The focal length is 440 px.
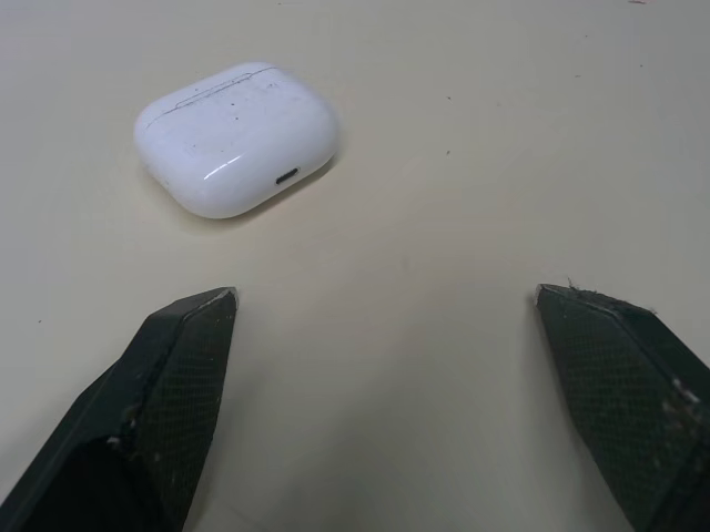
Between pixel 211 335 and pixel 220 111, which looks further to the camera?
pixel 220 111

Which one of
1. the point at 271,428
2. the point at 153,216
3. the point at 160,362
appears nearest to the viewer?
the point at 160,362

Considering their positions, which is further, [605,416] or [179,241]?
[179,241]

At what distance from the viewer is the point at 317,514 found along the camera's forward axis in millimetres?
80

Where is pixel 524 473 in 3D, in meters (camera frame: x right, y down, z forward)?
(0.033, 0.041, 0.086)

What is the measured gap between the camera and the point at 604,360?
0.073m

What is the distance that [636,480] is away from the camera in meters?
0.065

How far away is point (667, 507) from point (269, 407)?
6.9cm

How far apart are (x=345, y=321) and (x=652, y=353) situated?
6.0 cm

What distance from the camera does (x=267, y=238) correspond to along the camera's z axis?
113mm

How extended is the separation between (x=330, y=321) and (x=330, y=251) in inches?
0.77

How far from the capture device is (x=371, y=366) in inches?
3.79

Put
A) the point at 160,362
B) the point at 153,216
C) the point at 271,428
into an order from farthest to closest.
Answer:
the point at 153,216
the point at 271,428
the point at 160,362

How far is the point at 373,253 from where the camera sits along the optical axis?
112 mm

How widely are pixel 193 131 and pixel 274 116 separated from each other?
0.020 metres

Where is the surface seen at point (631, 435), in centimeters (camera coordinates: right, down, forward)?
(4.2, 2.6, 6.7)

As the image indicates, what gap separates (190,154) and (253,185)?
16 mm

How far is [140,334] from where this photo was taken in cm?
7.1

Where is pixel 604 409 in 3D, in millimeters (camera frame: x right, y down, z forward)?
(42, 24, 73)

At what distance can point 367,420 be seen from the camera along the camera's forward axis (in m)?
0.090

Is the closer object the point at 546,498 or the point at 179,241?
the point at 546,498

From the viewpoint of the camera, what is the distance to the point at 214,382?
81mm
